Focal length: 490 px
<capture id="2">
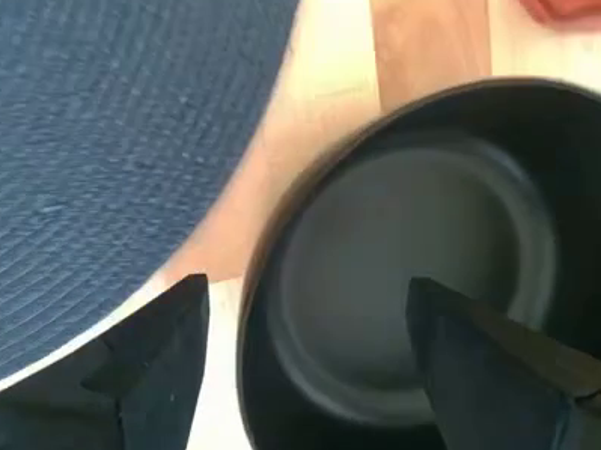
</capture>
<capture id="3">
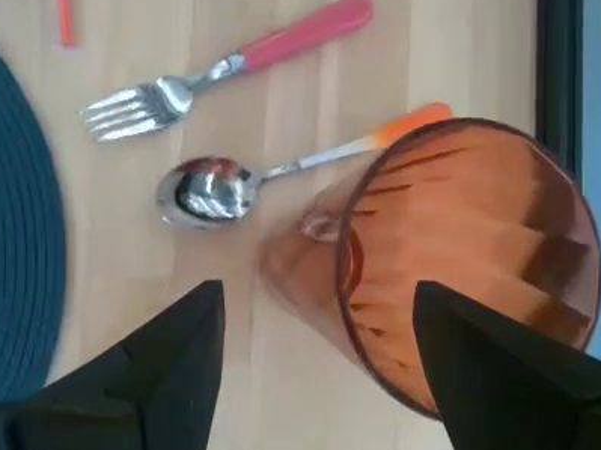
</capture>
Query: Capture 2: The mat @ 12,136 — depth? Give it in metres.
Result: 0.131 m
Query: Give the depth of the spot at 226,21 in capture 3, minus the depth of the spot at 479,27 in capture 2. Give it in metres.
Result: 0.085 m
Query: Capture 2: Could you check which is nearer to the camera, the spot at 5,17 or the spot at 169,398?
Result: The spot at 169,398
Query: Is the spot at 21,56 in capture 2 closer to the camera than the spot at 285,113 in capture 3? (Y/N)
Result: Y
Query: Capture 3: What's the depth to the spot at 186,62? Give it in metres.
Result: 0.244 m
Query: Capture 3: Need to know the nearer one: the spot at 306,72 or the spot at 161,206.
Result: The spot at 161,206
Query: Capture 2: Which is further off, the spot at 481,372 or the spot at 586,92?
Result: The spot at 586,92
